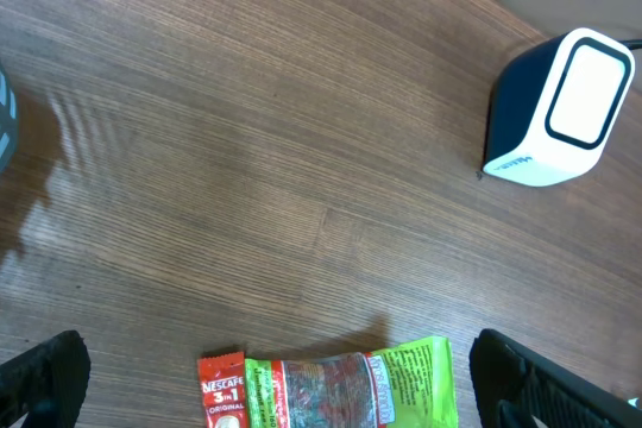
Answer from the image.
1. Give the lateral move that would center the gripper on the snack bag at 384,388. In mm, please.
76 right
2. Compute the up-down displacement of the snack bag at 384,388 from the gripper's pointing axis in the gripper's frame. In mm, please.
169 down
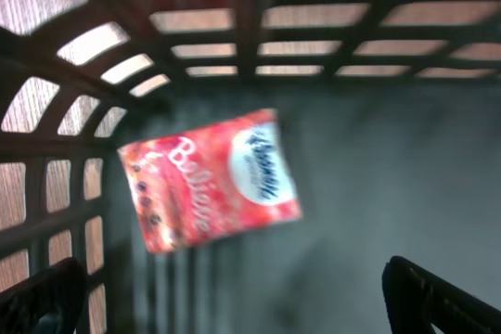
3. Give the lateral move that would center the gripper on the snack bag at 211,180. In mm, please.
12 left
4. Compute the up-down displacement of the basket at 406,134 from the gripper's pointing axis in the gripper's frame. In mm, please.
18 up
